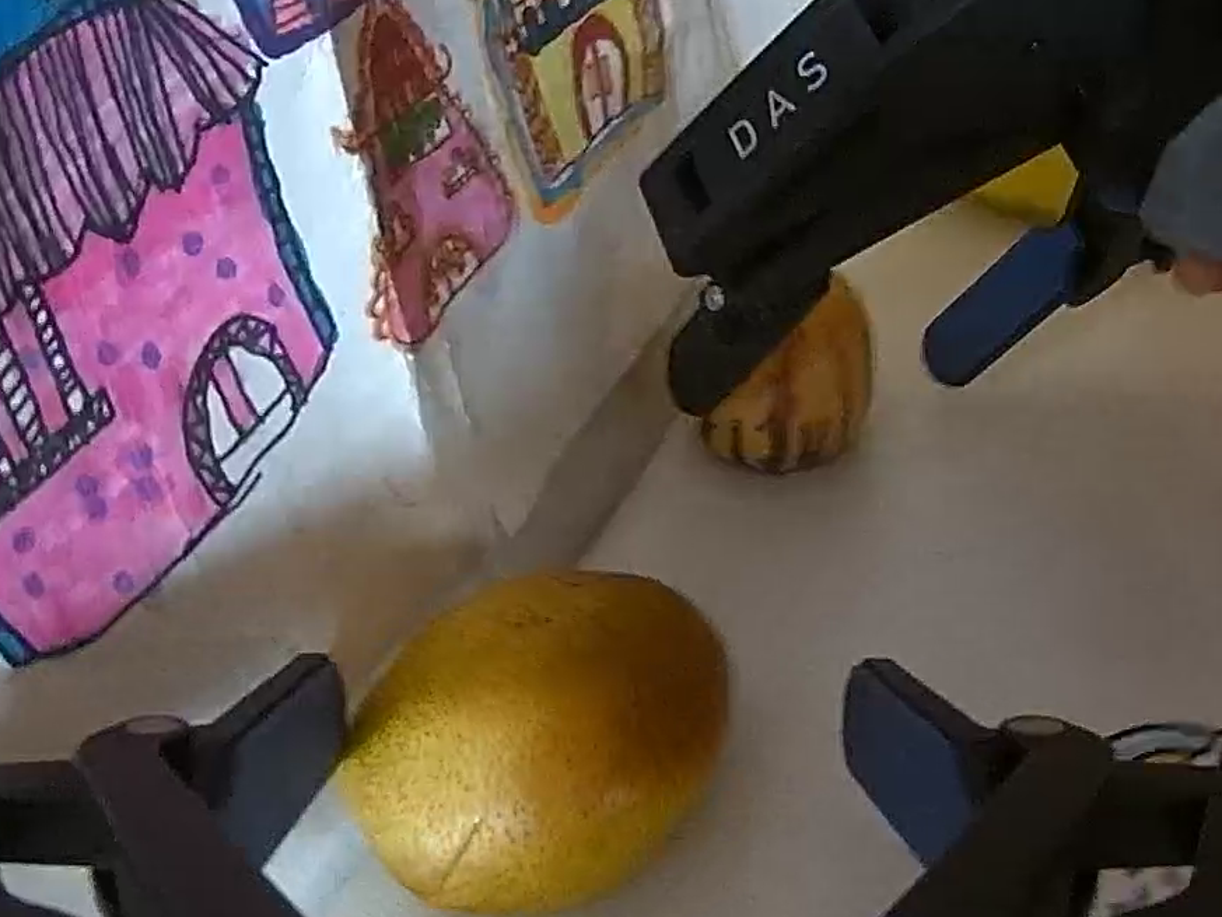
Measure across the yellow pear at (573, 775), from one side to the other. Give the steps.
True size ≈ 5.0 cm
Edges: (437, 619), (649, 862)
Size in pixels = √((649 − 437)² + (862 − 619)²) = 322 px
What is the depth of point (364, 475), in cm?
16.6
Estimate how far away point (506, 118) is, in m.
0.197
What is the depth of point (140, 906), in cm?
6.9
